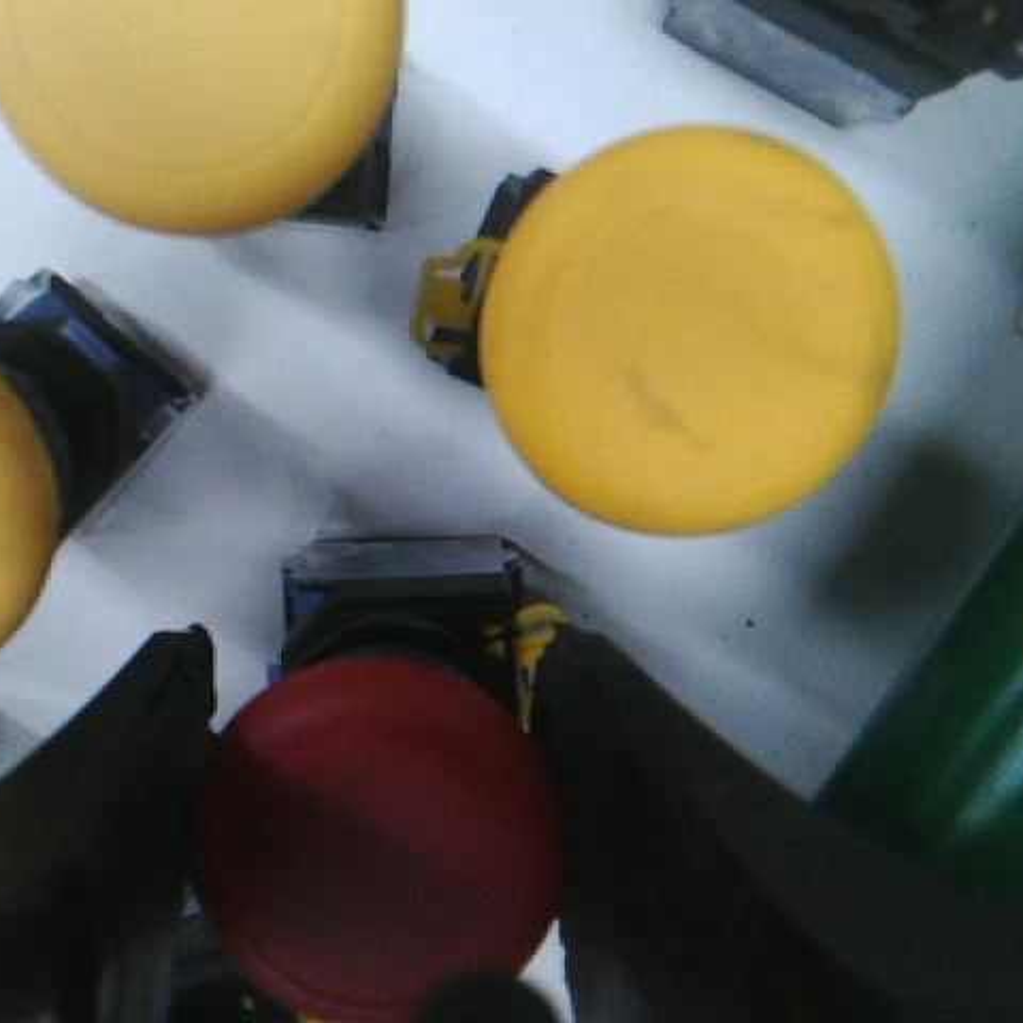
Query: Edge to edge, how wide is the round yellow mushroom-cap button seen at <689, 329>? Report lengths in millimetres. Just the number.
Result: 37
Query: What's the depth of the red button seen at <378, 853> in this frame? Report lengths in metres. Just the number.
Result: 0.102
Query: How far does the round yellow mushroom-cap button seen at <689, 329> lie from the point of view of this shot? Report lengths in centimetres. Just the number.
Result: 9.5
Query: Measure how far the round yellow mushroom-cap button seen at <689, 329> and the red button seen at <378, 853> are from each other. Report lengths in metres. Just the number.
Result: 0.058
